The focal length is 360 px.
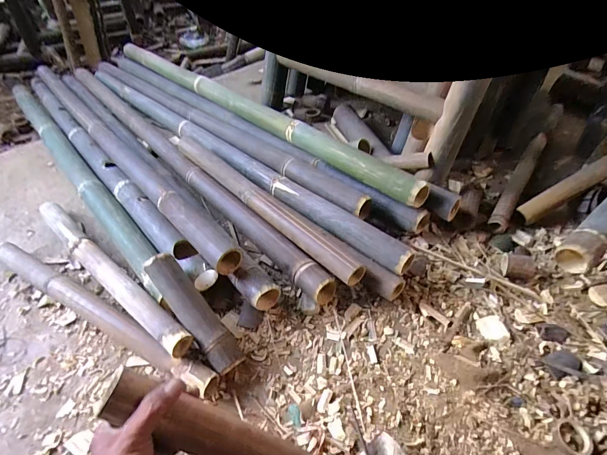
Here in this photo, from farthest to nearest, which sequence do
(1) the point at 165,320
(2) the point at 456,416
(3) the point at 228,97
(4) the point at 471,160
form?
(3) the point at 228,97
(4) the point at 471,160
(1) the point at 165,320
(2) the point at 456,416

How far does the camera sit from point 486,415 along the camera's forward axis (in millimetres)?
573

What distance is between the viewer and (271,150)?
0.983 m

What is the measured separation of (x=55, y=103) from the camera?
4.340 ft

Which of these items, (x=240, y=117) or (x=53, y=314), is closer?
(x=53, y=314)

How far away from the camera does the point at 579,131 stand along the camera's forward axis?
1.066 meters

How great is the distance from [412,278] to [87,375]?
655 millimetres

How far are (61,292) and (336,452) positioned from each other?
0.620 metres

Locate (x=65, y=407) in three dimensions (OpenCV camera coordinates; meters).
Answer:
(-0.412, 0.311, 0.617)

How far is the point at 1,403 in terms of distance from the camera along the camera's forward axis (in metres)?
0.625

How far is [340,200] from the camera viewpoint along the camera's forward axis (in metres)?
0.854

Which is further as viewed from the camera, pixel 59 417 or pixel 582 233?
pixel 582 233

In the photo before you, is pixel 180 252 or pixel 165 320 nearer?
pixel 165 320

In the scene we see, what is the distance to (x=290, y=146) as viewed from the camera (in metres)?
0.989

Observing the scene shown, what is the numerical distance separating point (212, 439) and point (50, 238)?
0.743 meters

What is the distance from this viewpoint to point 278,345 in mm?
683

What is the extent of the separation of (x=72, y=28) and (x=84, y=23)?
83 mm

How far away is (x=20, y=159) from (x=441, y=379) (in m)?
1.378

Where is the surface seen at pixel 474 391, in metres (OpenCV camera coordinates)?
(0.284, 0.273, 0.595)

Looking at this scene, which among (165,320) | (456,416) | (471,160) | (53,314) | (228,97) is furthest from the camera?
(228,97)

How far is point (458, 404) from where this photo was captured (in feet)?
1.933

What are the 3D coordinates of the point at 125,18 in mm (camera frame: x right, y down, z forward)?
(-1111, -1304, 2220)

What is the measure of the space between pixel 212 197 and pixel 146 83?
0.770m
